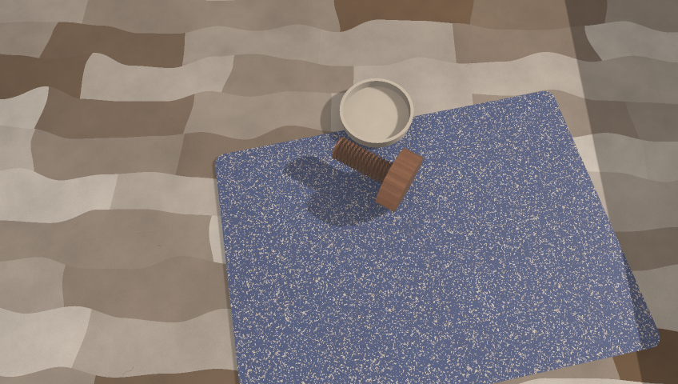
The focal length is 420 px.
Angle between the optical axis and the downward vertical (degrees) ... 20 degrees
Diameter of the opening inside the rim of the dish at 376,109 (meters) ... 0.059 meters
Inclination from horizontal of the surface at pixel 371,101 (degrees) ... 0 degrees
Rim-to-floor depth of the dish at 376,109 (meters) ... 0.008 meters
